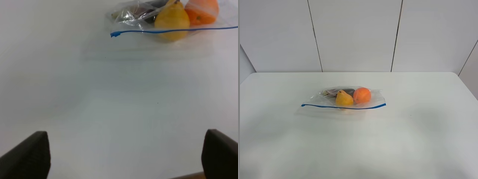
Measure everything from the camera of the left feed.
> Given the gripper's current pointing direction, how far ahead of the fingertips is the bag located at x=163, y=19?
about 418 mm
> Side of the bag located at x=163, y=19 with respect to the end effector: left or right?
right
